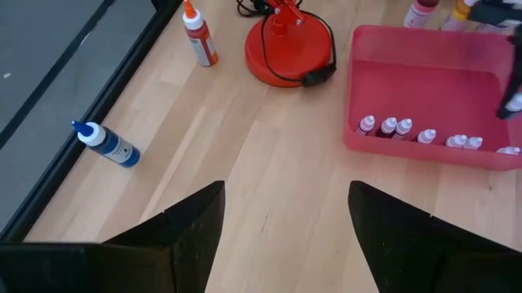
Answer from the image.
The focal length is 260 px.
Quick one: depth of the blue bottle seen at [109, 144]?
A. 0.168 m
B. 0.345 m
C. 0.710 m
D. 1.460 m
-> B
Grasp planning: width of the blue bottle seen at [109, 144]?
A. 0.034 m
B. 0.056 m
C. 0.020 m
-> A
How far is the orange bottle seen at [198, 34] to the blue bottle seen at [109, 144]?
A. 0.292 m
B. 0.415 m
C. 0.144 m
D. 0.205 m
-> D
